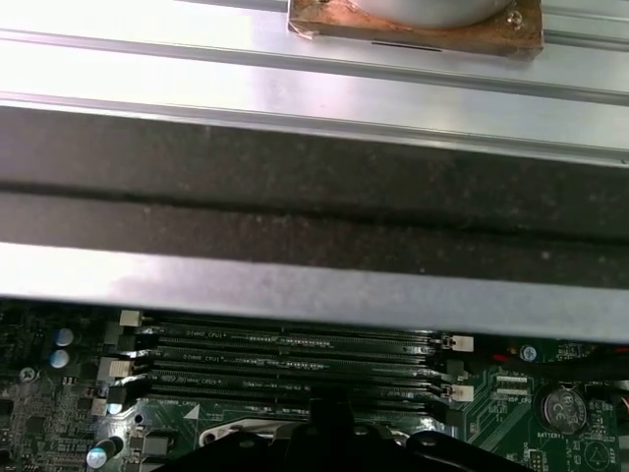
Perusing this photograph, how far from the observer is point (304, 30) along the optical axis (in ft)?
0.771

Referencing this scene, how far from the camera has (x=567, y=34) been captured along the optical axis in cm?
25.5

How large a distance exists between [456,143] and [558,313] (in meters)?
0.221

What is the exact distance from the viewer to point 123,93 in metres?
0.226

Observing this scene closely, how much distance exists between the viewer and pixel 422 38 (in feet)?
0.782

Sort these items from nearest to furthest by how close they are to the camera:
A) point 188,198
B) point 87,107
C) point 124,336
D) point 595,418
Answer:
1. point 188,198
2. point 124,336
3. point 595,418
4. point 87,107

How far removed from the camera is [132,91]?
22.7cm

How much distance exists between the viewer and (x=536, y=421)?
0.593ft

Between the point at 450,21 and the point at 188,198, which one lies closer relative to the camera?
the point at 188,198

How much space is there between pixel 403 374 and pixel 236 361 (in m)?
0.076

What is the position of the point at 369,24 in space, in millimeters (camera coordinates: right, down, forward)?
(33, -131, 233)

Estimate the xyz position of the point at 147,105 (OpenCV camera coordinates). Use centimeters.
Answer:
(-9.8, -7.9, 22.7)

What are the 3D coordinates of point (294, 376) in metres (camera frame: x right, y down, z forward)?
(-0.009, 0.061, 0.175)

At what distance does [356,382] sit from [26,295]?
0.159 m

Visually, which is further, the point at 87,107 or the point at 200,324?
the point at 87,107

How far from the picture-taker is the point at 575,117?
0.246 m

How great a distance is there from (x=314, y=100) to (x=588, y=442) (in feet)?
0.746

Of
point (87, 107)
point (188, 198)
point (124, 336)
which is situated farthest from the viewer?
point (87, 107)

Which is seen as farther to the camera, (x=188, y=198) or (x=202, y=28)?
(x=202, y=28)

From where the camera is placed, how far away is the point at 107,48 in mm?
230

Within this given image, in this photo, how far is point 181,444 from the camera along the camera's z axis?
16.8 cm

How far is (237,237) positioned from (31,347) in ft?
0.610

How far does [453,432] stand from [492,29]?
9.14 inches
